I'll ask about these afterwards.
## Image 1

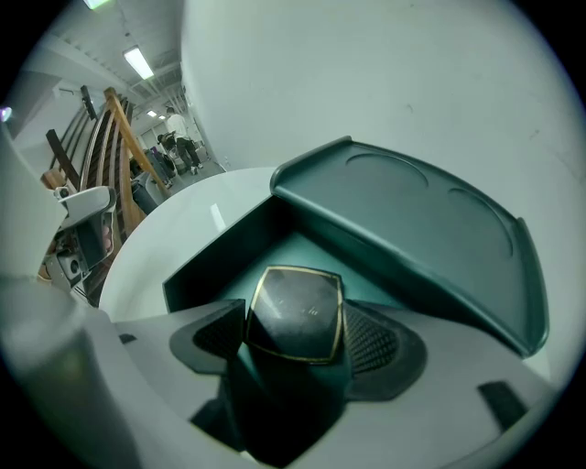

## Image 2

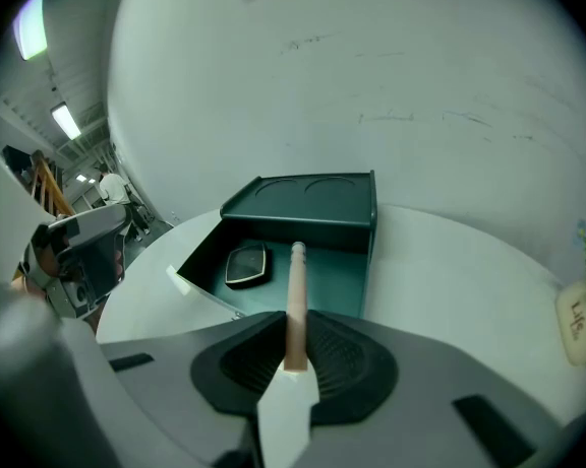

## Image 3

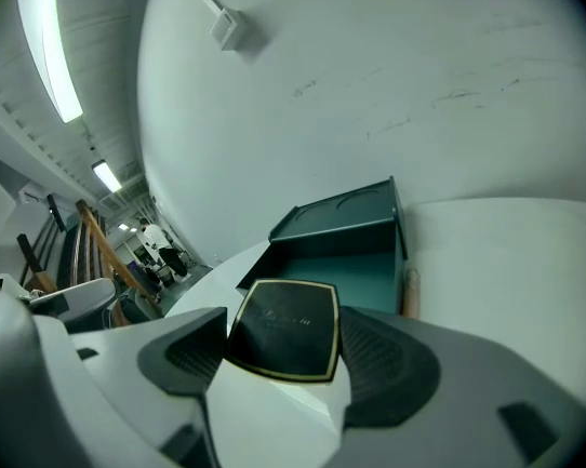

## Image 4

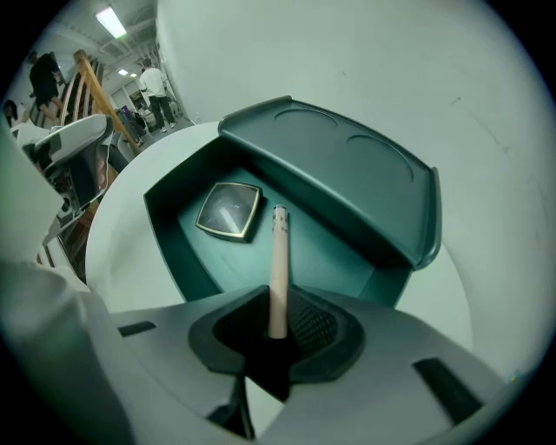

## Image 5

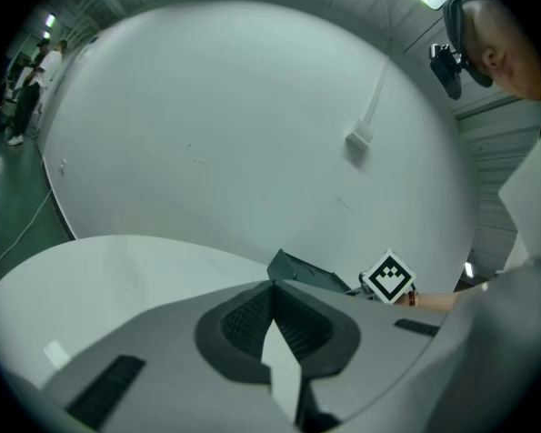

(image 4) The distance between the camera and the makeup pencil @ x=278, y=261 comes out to 4.9 inches.
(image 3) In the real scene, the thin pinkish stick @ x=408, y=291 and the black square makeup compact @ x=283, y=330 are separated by 6.1 inches, point to point.
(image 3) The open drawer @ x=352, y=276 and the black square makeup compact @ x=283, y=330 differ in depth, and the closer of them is the black square makeup compact.
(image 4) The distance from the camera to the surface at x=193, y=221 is 6.1 inches.
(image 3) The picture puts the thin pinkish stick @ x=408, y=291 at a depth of 6.4 inches.
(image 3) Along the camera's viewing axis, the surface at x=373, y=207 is 9.6 inches out.
